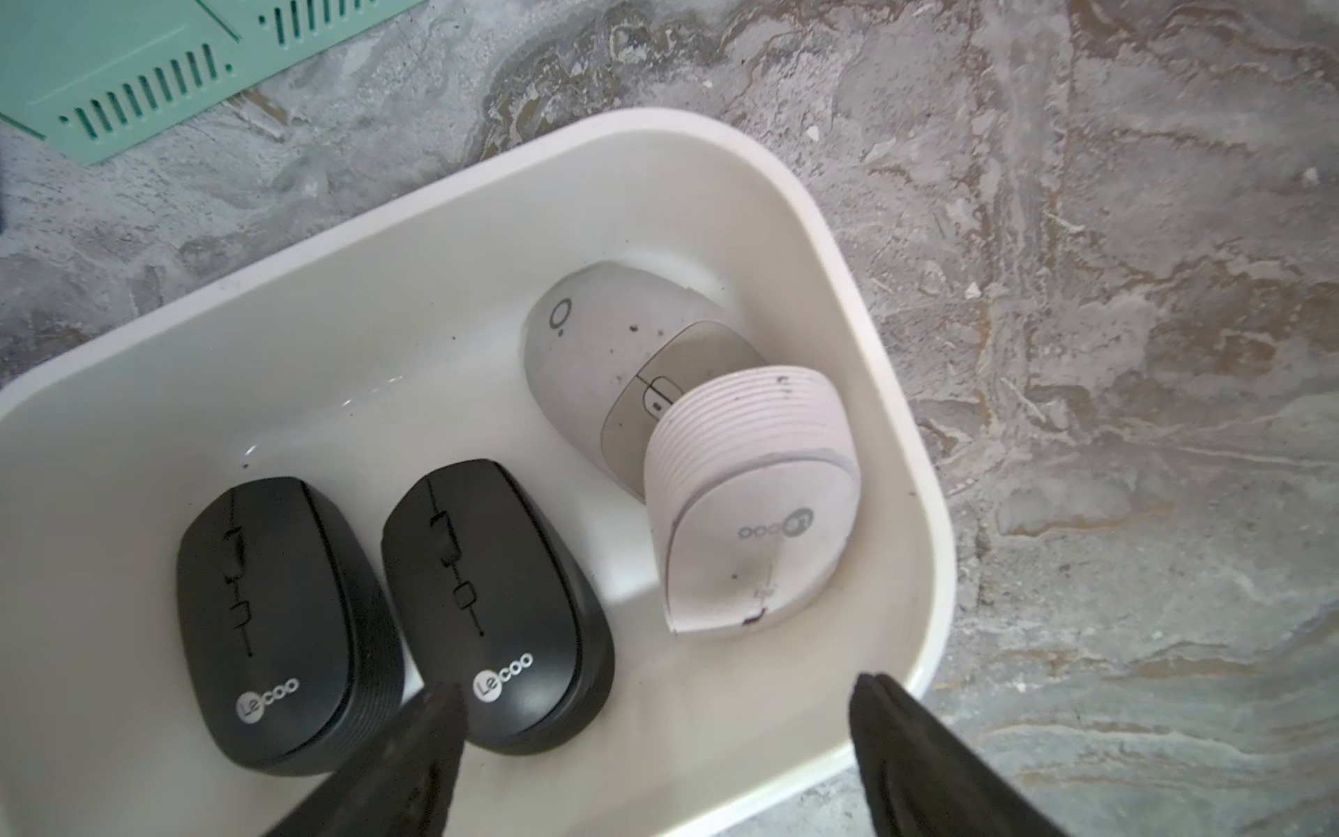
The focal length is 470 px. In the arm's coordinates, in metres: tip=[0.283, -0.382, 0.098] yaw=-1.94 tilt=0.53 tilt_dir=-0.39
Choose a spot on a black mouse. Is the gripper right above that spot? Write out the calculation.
Black mouse: pixel (504, 626)
Spot straight below the gripper: (655, 586)
Gap right in the image ≈ -0.048 m
Gap up in the image ≈ -0.004 m
Image right, in the arm's axes = (cos(yaw), sin(yaw)) = (cos(-1.94), sin(-1.94)) = (-0.361, -0.933)
Image up, in the arm's axes = (-sin(yaw), cos(yaw)) = (0.933, -0.361)
Move = gap right · image right + gap up · image up = -0.048 · (-0.361, -0.933) + (-0.004) · (0.933, -0.361) = (0.014, 0.046) m
Target = tip + move = (0.283, -0.382) + (0.014, 0.046) = (0.297, -0.336) m
Distance to move = √(0.014² + 0.046²) = 0.048 m
Lined up (within 0.02 m)? 0.048 ≥ 0.02, so no
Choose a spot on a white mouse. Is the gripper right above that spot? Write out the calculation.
White mouse: pixel (630, 338)
Spot straight below the gripper: (655, 586)
Gap right in the image ≈ -0.008 m
Gap up in the image ≈ 0.078 m
Image right, in the arm's axes = (cos(yaw), sin(yaw)) = (cos(-1.94), sin(-1.94)) = (-0.361, -0.933)
Image up, in the arm's axes = (-sin(yaw), cos(yaw)) = (0.933, -0.361)
Move = gap right · image right + gap up · image up = -0.008 · (-0.361, -0.933) + 0.078 · (0.933, -0.361) = (0.076, -0.021) m
Target = tip + move = (0.283, -0.382) + (0.076, -0.021) = (0.359, -0.403) m
Distance to move = √(0.076² + (-0.021)²) = 0.079 m
Lined up (within 0.02 m)? 0.079 ≥ 0.02, so no
